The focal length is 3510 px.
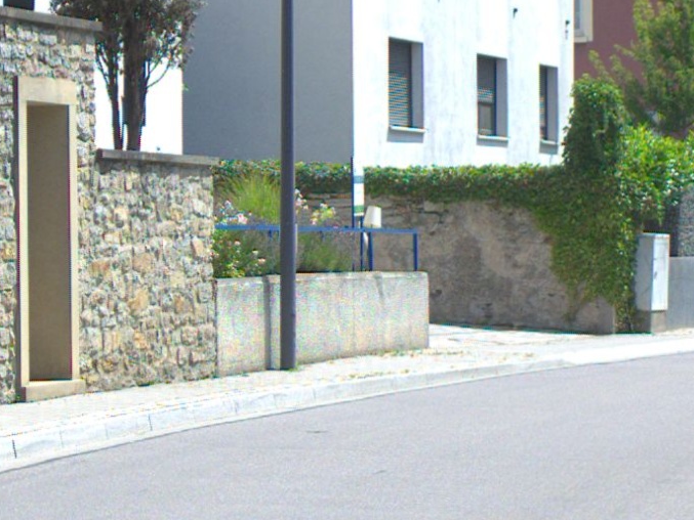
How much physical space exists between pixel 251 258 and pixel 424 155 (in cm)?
1807

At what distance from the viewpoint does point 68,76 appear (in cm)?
2642

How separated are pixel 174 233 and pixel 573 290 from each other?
16968 mm

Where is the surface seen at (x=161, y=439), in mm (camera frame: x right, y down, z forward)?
(-1302, 1262, 24720)

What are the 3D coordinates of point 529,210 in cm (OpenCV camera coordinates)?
(233, -63, 4534)

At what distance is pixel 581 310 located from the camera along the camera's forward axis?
45.4 m

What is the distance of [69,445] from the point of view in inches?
904

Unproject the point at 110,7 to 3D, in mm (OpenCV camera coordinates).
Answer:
(-2004, -2129, 29697)

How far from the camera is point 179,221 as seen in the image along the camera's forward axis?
1141 inches

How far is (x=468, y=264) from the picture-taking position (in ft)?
149

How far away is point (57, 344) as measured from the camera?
26843 mm

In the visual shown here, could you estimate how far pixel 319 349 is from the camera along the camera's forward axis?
32.6m

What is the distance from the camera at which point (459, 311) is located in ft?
149

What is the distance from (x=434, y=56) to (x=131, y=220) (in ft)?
77.0

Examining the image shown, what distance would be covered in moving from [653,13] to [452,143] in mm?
14252

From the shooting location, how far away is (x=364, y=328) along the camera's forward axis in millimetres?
34800

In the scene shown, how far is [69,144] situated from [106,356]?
5.44 feet
